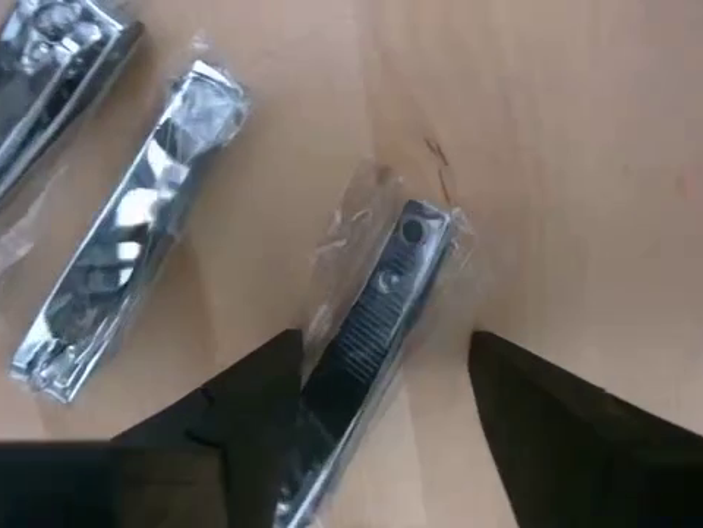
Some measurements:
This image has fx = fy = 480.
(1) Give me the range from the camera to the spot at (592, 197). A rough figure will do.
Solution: About 92 millimeters
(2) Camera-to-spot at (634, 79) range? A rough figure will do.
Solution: About 86 millimeters
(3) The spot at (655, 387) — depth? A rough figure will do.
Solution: About 102 millimeters
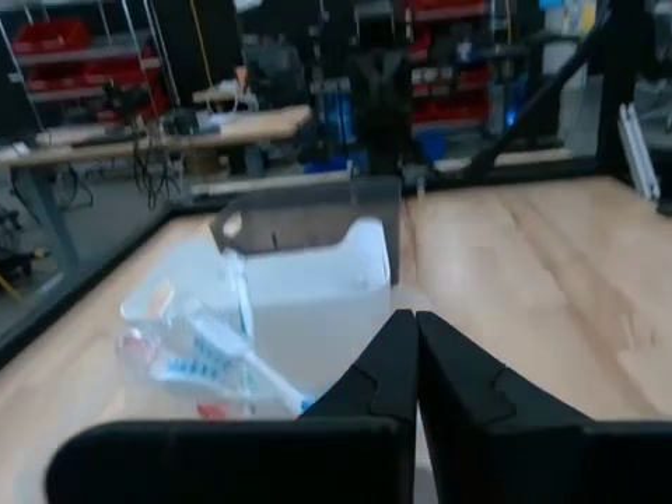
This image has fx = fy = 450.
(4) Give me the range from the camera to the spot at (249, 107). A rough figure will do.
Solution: About 2729 millimeters
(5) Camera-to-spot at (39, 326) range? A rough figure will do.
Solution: About 488 millimeters
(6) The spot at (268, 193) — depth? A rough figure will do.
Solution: About 579 millimeters
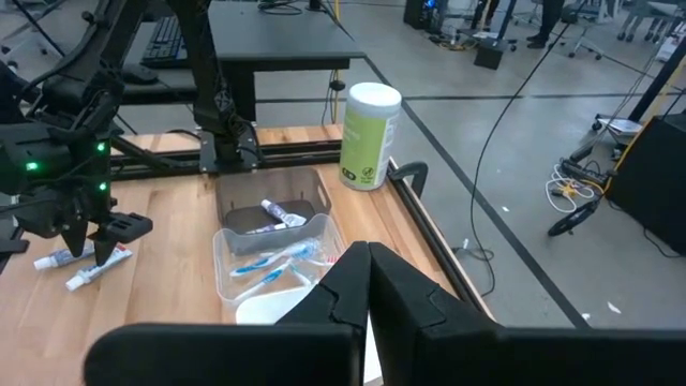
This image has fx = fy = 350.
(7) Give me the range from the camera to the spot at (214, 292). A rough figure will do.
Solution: About 503 millimeters
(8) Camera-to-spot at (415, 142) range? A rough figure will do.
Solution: About 2264 millimeters
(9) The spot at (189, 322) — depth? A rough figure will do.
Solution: About 467 millimeters
